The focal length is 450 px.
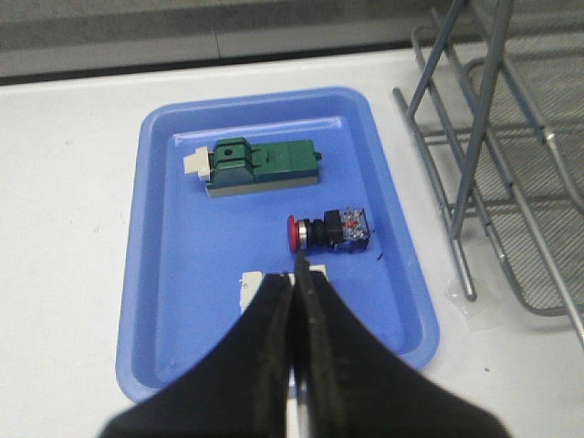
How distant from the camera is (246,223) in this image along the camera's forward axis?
0.461m

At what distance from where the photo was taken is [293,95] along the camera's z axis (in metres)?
0.527

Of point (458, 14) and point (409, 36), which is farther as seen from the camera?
point (409, 36)

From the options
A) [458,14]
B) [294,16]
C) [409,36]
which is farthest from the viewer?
[409,36]

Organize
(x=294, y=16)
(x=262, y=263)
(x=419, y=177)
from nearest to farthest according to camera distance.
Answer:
(x=262, y=263) < (x=419, y=177) < (x=294, y=16)

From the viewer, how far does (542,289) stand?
1.335 feet

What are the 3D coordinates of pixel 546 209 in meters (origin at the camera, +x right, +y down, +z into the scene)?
(0.252, 0.011, 0.448)

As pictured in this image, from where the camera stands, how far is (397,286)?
1.330 ft

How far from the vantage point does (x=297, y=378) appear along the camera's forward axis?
105mm

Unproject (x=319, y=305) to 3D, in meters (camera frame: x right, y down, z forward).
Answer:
(0.006, 0.023, 0.096)

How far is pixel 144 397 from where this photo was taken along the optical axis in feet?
1.126

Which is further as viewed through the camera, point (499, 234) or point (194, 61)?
point (194, 61)

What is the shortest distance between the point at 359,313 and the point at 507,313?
0.132 meters

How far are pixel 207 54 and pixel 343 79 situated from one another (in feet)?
0.612

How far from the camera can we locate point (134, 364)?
1.185 ft

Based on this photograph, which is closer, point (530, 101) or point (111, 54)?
point (530, 101)

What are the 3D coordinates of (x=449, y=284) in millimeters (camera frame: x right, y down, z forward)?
(146, 80, 420)

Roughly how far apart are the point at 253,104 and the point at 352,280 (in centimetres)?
23.5

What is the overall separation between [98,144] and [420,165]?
1.239ft

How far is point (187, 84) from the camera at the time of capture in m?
0.594

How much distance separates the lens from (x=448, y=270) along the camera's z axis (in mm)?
428

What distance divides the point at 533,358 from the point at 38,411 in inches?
16.26

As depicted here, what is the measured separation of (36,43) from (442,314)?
0.568 meters
